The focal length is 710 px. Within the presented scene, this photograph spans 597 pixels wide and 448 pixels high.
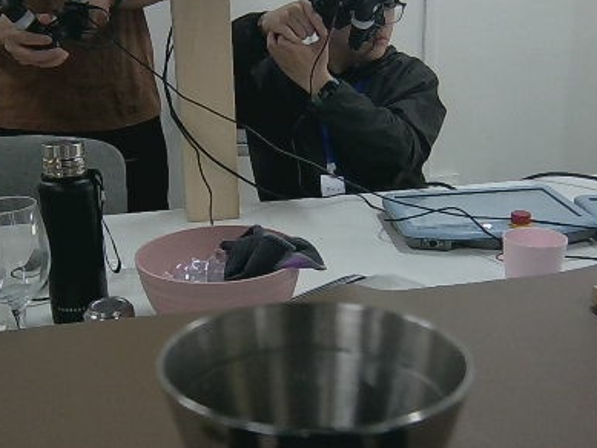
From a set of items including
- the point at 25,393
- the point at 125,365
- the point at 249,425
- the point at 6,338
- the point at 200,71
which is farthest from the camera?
the point at 200,71

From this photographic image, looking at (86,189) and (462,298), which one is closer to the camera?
(462,298)

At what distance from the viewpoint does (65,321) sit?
847mm

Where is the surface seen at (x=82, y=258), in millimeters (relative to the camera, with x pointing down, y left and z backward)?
(41, 255, -827)

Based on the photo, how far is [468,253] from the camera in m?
1.081

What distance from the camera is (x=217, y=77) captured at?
118.3 cm

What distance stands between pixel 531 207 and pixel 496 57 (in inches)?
67.67

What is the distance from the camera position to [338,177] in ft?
4.722

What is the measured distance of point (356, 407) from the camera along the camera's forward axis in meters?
0.191

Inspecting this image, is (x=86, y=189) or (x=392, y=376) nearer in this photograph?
(x=392, y=376)

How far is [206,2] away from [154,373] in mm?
763

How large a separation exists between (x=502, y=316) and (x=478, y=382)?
0.384 feet

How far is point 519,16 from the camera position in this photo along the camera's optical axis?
2726mm

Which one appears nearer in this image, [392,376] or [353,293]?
[392,376]

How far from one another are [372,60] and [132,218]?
66.6 cm

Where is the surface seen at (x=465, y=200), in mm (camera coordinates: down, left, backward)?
(-41, -286, -1250)

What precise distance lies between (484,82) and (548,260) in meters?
2.032

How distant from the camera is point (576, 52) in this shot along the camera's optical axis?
282.7cm

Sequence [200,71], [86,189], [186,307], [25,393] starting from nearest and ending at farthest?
[25,393] → [186,307] → [86,189] → [200,71]

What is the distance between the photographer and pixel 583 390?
52.8 centimetres

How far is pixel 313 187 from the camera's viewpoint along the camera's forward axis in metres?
1.452

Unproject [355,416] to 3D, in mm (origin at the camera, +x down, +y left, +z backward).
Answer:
(51, -15, -191)

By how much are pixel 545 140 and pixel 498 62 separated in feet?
1.284
